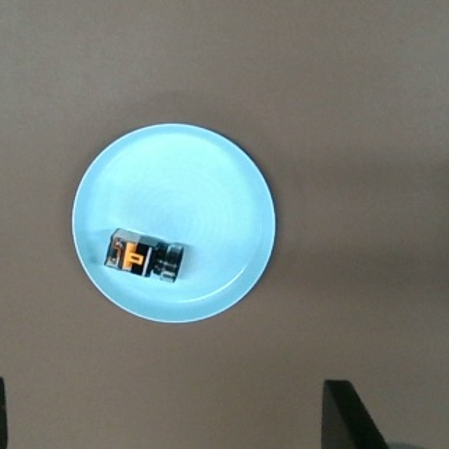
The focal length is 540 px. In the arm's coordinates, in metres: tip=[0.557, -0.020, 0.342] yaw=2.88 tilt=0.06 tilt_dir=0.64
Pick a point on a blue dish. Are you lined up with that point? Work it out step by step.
Blue dish: pixel (173, 182)
Where the gripper would land: (200, 222)
Error right in the image ≈ -0.025 m
Error up in the image ≈ 0.039 m
Image right, in the arm's axes = (cos(yaw), sin(yaw)) = (cos(2.88), sin(2.88)) = (-0.966, 0.259)
Image up, in the arm's axes = (-sin(yaw), cos(yaw)) = (-0.259, -0.966)
Move = error right × image right + error up × image up = -0.025 × (-0.966, 0.259) + 0.039 × (-0.259, -0.966) = (0.014, -0.044) m
New position = tip + move = (0.557, -0.020) + (0.014, -0.044) = (0.571, -0.064) m
Length of the move = √(0.014² + (-0.044)²) = 0.046 m
Lined up (within 0.02 m)? 0.046 ≥ 0.02, so no
